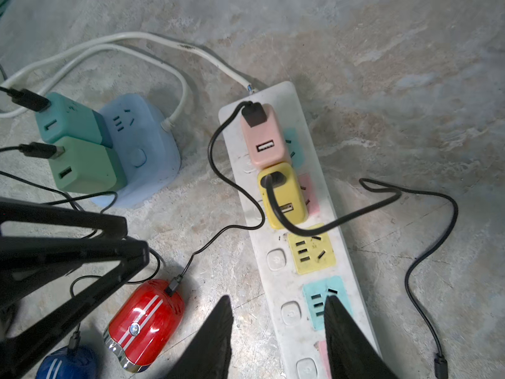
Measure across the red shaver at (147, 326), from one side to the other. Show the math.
True size ≈ 5.4 cm
Edge pixels: (122, 306), (168, 342)
Apparent size = √((168 - 122)² + (342 - 306)²) = 58 px
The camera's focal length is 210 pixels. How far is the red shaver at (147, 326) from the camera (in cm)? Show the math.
Distance from the camera = focal length × true size / apparent size = 210 × 5.4 / 58 = 19.6 cm
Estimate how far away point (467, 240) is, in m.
0.19
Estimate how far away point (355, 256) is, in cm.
20.4
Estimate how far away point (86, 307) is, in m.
0.11
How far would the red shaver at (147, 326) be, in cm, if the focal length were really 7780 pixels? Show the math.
Distance from the camera = focal length × true size / apparent size = 7780 × 5.4 / 58 = 724.3 cm
